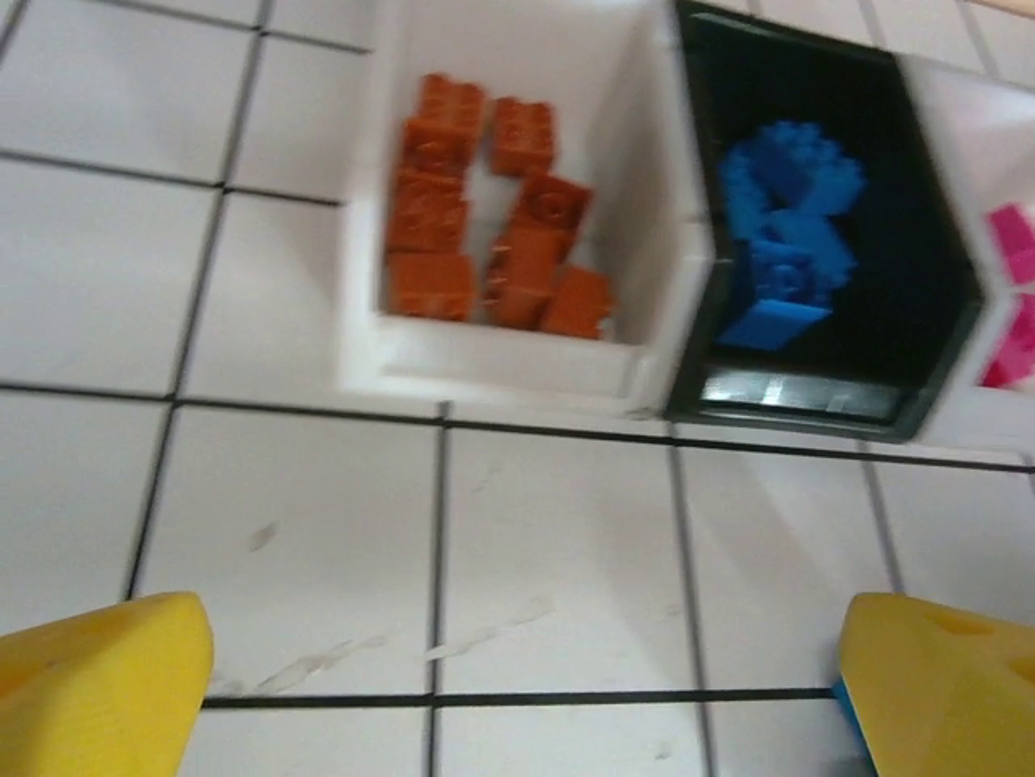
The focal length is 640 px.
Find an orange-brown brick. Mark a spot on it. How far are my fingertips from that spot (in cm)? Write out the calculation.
Where the fingertips would meet: at (524, 625), depth ≈ 9.4 cm
Orange-brown brick: at (523, 125), depth ≈ 29.9 cm
Forward = object depth - fingertip depth = 29.9 - 9.4 = 20.5 cm
Right of the fingertips ≈ 0.3 cm
Down from the fingertips ≈ -15.9 cm
Total distance = sqrt(forward^2 + right^2 + down^2) = sqrt(20.5^2 + 0.3^2 + (-15.9)^2) = 25.9 cm
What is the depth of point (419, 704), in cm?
21.2
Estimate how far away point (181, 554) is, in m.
0.213
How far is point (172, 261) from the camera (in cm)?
25.5
